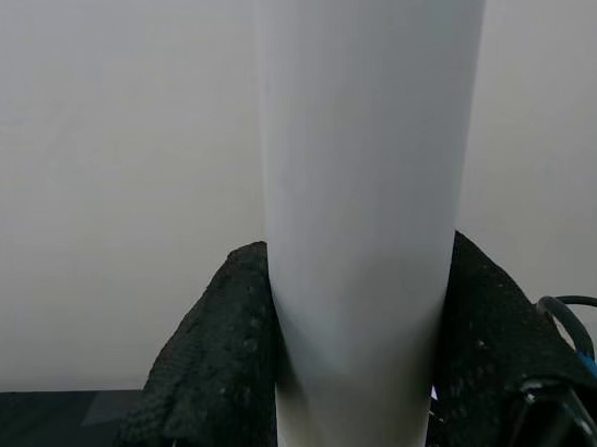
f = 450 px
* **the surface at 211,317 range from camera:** 3 inches.
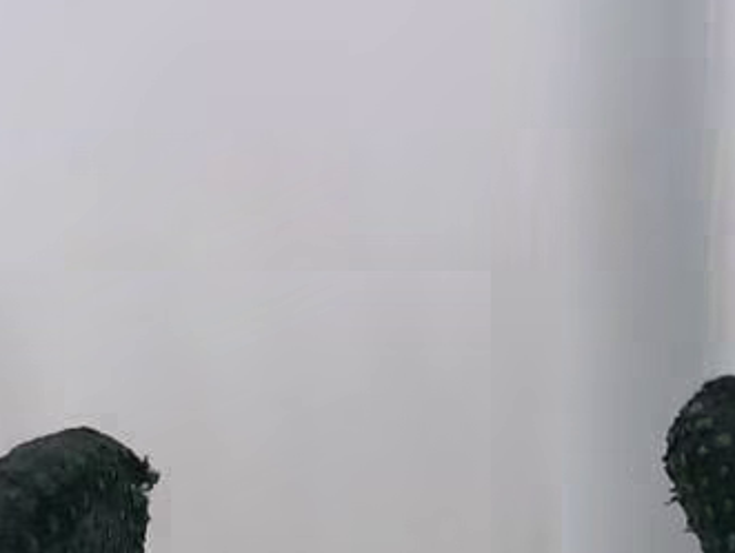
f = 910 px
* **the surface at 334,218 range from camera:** 19 inches.
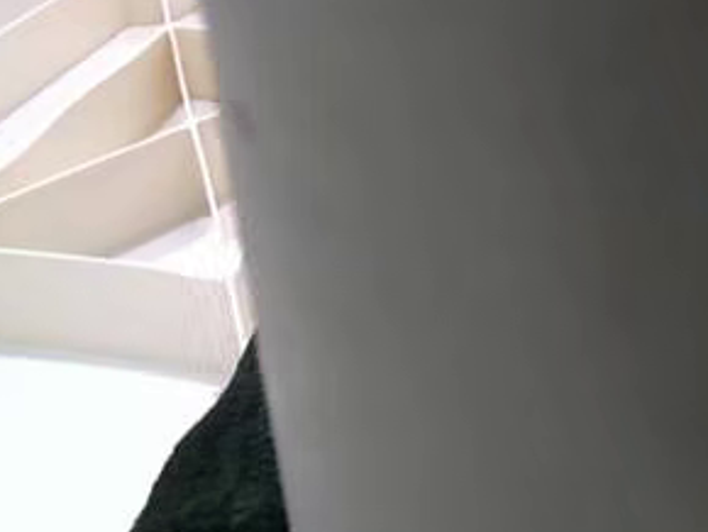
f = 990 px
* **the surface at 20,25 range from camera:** 15 inches.
